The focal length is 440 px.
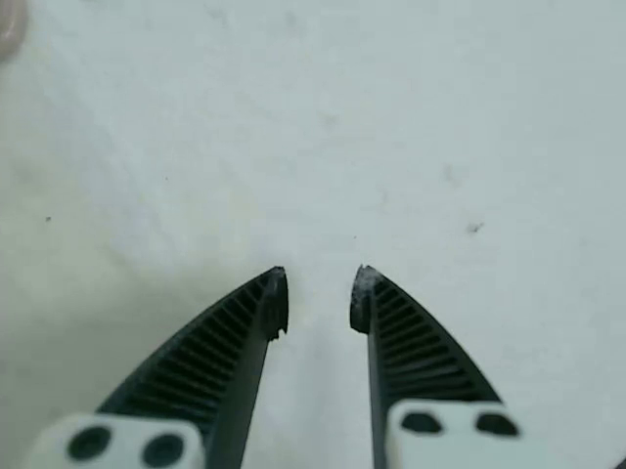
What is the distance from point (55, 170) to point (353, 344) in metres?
0.114

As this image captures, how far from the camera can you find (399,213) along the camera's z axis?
6.65 inches

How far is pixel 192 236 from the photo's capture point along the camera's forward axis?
5.82 inches

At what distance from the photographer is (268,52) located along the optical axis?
0.162 metres

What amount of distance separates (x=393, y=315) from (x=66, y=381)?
10.1 cm

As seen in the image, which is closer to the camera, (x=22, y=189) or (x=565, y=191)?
(x=22, y=189)

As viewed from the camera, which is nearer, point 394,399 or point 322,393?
point 394,399

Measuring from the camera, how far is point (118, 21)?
0.150 meters

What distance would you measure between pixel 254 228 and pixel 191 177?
27 mm

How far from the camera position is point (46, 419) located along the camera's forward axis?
132 millimetres

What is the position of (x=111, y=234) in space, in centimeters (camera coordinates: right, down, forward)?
(-6.8, 0.0, 14.1)

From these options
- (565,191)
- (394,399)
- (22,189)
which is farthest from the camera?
(565,191)

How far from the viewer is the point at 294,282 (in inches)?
6.14

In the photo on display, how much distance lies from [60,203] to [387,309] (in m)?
0.106

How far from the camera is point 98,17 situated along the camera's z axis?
0.148 m

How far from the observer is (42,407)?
131 millimetres

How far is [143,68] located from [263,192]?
5.8cm

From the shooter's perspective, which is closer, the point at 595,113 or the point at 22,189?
the point at 22,189

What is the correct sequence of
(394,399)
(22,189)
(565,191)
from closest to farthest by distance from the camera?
(394,399)
(22,189)
(565,191)

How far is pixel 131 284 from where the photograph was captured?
14.1cm

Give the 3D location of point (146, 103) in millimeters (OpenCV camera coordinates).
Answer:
(-60, -44, 149)

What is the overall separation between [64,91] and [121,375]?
3.65 inches

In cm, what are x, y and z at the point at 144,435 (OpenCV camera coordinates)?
(-3.0, 3.3, 7.3)
